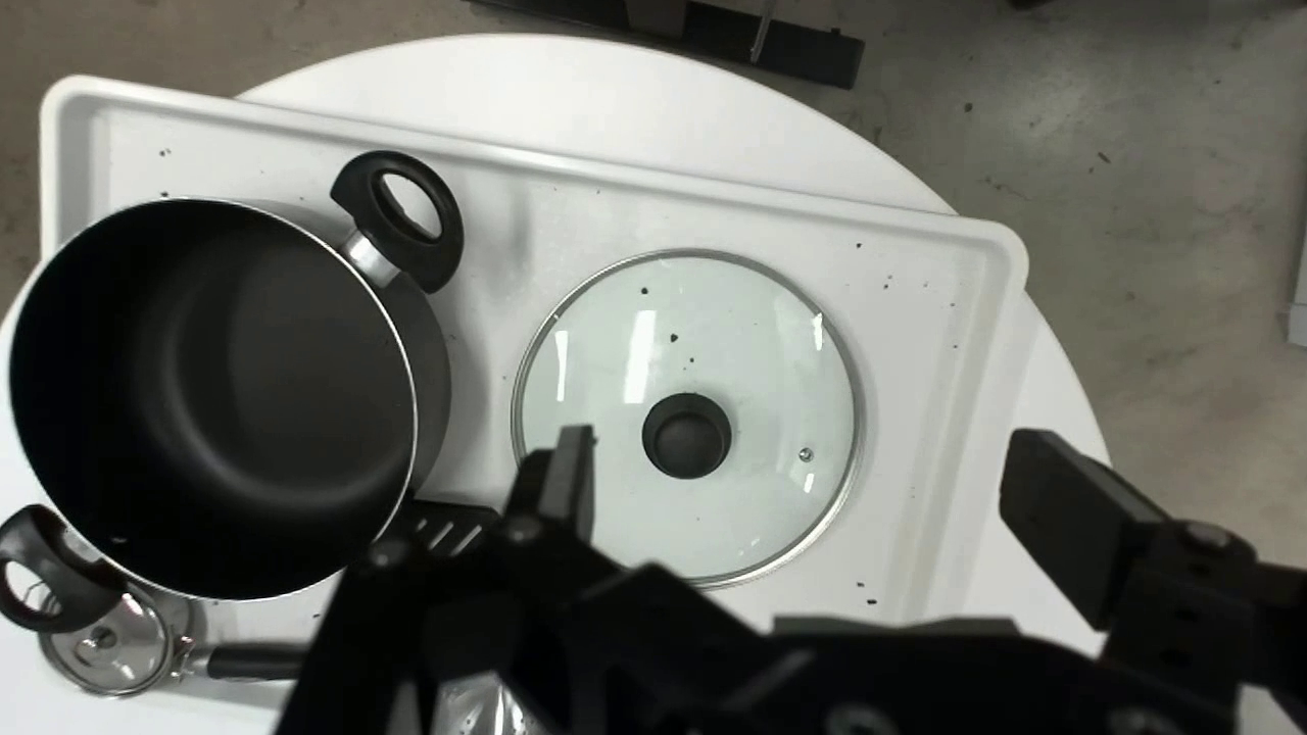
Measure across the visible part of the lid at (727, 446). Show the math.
Actual size ~ 24.6 cm
Endpoints: (579, 287), (814, 540)
Size in pixels = sqrt((814 - 579)**2 + (540 - 287)**2) = 345 px
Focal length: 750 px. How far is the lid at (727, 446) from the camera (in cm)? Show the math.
Depth = focal length * actual size / size in pixels = 750 * 24.6 / 345 = 53.5 cm
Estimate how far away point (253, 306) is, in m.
0.543
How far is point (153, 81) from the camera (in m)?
1.183
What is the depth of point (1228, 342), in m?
1.227
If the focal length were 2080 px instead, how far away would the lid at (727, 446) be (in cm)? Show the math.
Depth = focal length * actual size / size in pixels = 2080 * 24.6 / 345 = 148.3 cm
